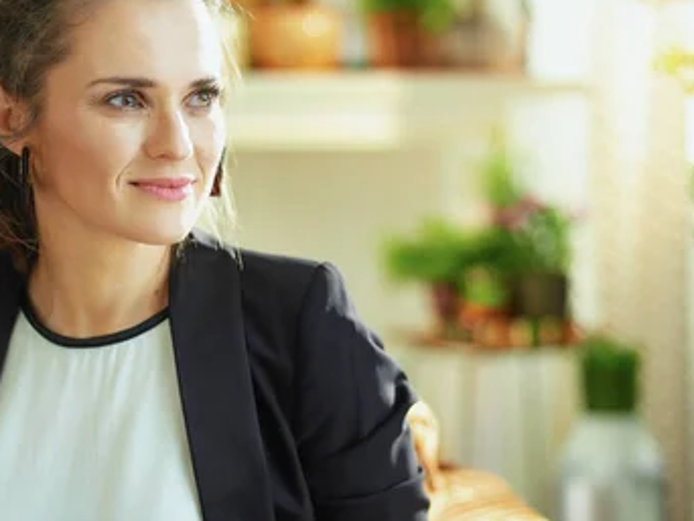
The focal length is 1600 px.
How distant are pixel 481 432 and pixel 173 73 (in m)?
2.78

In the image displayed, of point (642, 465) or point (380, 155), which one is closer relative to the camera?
point (642, 465)

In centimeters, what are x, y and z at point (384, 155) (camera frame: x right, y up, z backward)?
(11, 31, -473)

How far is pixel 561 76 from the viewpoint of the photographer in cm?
450

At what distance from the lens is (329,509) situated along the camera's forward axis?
145 cm

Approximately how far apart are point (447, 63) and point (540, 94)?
27 cm

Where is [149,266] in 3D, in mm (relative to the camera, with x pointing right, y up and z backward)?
(-183, -6, -1478)

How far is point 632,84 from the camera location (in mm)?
4392

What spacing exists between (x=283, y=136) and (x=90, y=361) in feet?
9.16

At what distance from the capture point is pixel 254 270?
1.49 metres

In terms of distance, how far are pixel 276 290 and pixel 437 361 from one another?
292cm

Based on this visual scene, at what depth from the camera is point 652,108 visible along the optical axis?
4.39m

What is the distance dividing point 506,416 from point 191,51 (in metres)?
2.82

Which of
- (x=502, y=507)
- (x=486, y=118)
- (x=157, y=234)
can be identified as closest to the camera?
(x=157, y=234)

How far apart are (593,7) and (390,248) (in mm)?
974

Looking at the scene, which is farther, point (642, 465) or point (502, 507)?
point (642, 465)

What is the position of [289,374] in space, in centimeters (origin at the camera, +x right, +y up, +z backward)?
(-5, -10, -144)

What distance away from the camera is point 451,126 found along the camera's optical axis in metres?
4.29

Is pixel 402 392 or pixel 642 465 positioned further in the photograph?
pixel 642 465

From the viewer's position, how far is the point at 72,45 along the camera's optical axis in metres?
1.38

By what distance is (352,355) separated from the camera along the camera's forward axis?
4.75ft

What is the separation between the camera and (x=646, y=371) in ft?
14.5

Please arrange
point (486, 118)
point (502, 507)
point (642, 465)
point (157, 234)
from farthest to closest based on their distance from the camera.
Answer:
point (486, 118)
point (642, 465)
point (502, 507)
point (157, 234)
